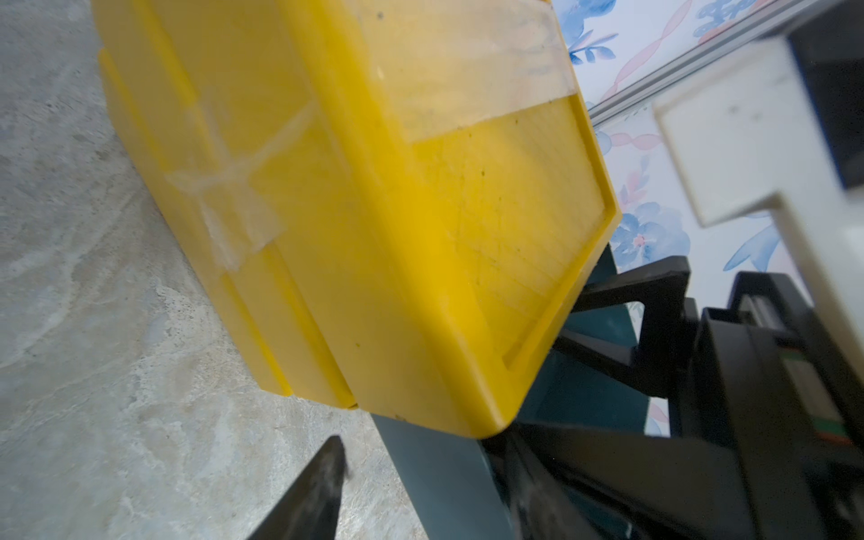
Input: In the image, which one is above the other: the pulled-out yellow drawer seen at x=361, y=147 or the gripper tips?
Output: the pulled-out yellow drawer seen at x=361, y=147
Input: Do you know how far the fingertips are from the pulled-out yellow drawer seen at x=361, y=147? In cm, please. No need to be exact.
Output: approx. 8 cm
